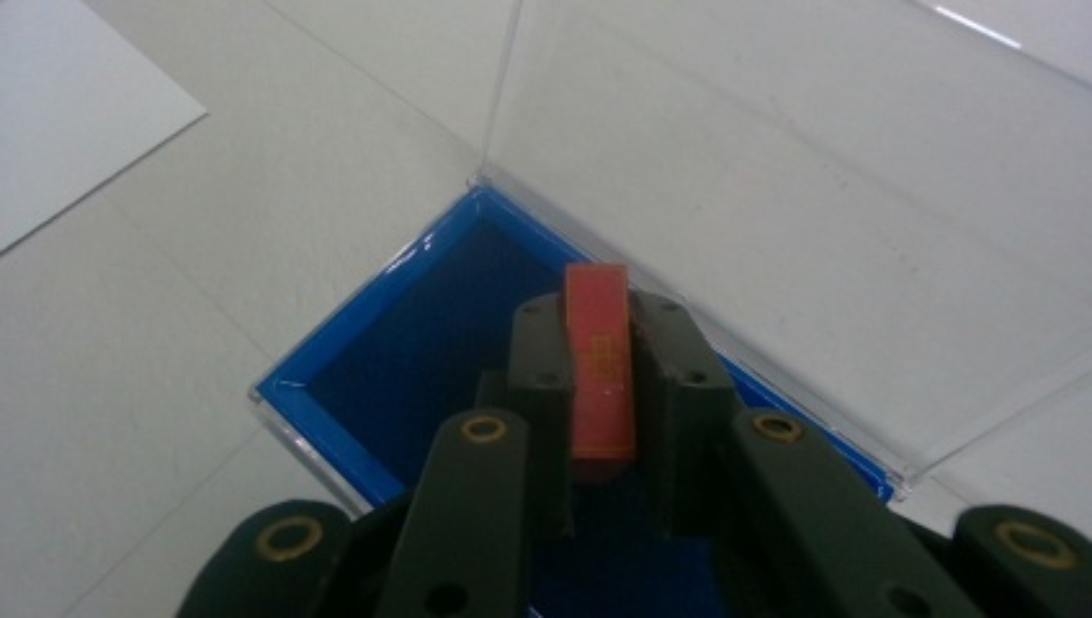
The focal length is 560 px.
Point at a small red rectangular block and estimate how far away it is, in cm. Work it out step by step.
Pixel: (596, 281)
Endpoints: (594, 265), (605, 481)
Apparent size = sqrt((605 - 594)^2 + (481 - 265)^2) = 216 px
Real size: about 3.9 cm
Depth = focal length * real size / apparent size = 560 * 3.9 / 216 = 10.1 cm
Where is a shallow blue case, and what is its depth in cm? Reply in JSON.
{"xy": [377, 377], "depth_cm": 14.0}
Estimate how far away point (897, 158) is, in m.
0.19
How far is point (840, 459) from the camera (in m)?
0.07
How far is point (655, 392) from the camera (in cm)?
8.0
